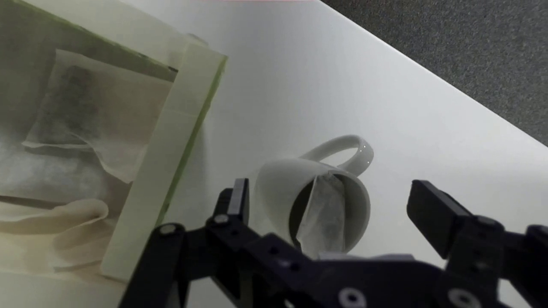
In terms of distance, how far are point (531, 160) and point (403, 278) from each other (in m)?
0.515

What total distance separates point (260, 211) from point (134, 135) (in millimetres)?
169

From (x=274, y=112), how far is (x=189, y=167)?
96 mm

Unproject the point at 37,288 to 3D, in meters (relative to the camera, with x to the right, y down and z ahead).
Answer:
(-0.113, 0.063, 0.149)

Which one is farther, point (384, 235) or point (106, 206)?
point (384, 235)

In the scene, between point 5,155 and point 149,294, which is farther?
point 5,155

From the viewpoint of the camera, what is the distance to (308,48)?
1.015ft

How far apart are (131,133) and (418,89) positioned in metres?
0.320

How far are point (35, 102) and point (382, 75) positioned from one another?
31.0cm

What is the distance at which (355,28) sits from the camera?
324mm

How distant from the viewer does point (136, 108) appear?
0.600 feet

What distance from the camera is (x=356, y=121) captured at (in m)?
0.344

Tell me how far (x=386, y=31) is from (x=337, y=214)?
1515 millimetres

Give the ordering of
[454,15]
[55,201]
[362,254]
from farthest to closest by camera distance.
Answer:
[454,15]
[362,254]
[55,201]

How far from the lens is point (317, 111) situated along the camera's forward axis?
325 mm

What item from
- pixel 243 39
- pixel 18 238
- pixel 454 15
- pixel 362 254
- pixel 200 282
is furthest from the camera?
pixel 454 15

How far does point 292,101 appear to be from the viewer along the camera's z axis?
0.313 metres

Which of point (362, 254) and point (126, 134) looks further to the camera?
point (362, 254)

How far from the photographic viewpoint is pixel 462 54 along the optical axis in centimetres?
171.1

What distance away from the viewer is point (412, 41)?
5.161 ft

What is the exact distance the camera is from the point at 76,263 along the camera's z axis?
0.157 m

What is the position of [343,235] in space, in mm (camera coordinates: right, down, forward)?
(50, 59, 231)

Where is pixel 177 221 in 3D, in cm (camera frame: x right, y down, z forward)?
(-9.1, 6.1, 29.3)
